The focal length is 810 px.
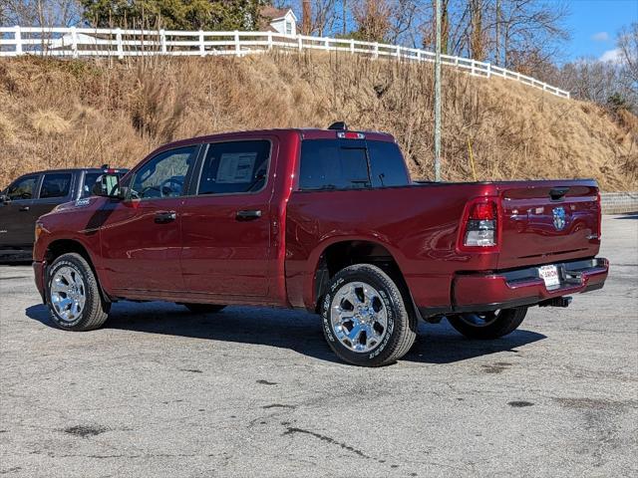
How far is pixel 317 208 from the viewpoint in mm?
6500

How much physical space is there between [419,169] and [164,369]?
31.8 metres

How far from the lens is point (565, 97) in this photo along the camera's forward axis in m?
54.9

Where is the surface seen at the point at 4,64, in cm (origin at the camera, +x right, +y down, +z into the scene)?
(-1181, -657, 3030)

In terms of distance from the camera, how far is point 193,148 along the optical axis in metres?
7.45

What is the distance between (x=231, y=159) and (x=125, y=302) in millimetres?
3985

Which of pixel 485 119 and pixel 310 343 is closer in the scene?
pixel 310 343

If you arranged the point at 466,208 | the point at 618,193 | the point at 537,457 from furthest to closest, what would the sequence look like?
the point at 618,193 → the point at 466,208 → the point at 537,457

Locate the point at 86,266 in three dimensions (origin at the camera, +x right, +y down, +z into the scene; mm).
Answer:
(-2369, 279, 8211)

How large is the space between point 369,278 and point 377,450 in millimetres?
2054

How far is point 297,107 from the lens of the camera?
36.5 m

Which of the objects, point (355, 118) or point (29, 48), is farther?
point (355, 118)

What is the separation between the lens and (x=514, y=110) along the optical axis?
46031 mm

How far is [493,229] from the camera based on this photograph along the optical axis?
18.8 ft

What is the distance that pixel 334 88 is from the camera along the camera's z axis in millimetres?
39188

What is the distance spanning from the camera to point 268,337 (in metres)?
7.79

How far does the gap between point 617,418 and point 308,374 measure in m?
2.28

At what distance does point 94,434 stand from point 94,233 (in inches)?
144

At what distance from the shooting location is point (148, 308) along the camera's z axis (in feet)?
32.7

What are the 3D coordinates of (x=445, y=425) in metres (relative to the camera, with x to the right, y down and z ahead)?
(0.76, 1.12, 4.84)

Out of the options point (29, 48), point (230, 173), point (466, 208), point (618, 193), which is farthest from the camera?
point (618, 193)

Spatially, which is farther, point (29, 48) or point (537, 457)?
point (29, 48)

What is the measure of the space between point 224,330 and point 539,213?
3.58m
